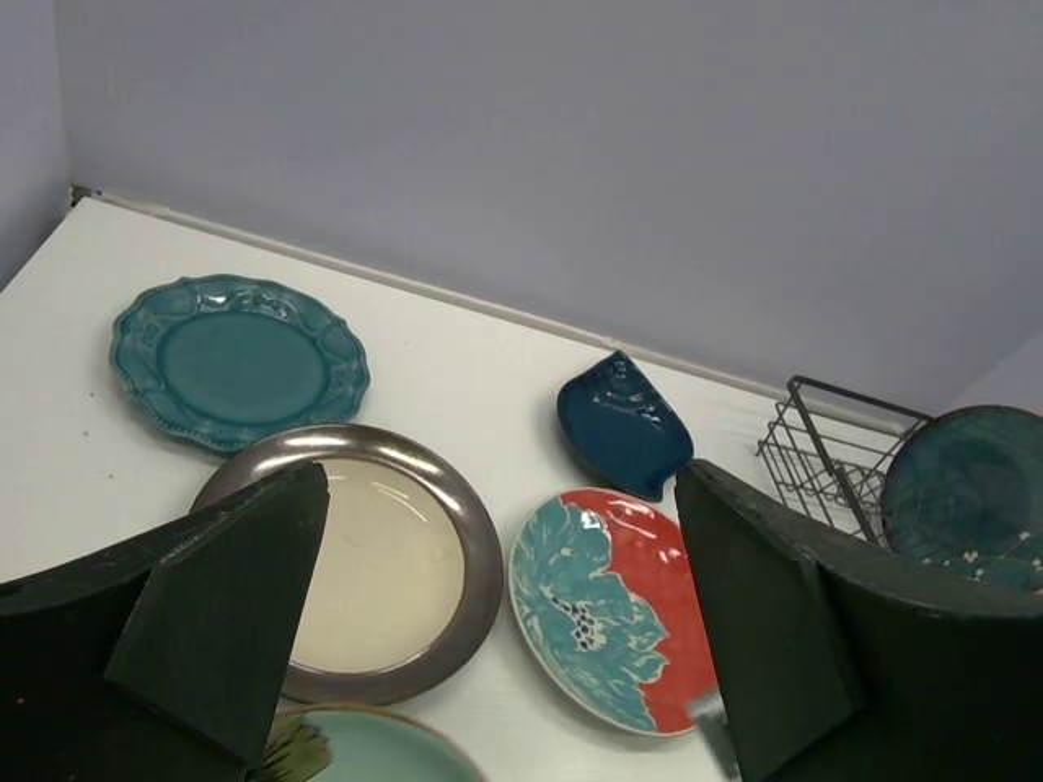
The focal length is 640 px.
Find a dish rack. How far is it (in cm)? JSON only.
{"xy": [835, 496], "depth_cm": 77.2}
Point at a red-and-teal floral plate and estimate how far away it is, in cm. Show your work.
Location: (603, 590)
Edge pixels: (578, 489), (635, 730)
Span in pixels = sqrt((635 - 578)**2 + (730 - 489)**2) = 248 px
Real span ~ 20.6 cm
Distance = focal length * real span / span in pixels = 640 * 20.6 / 248 = 53.2 cm
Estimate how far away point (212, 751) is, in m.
0.096
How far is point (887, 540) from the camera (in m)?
0.751
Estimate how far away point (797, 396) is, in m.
0.705
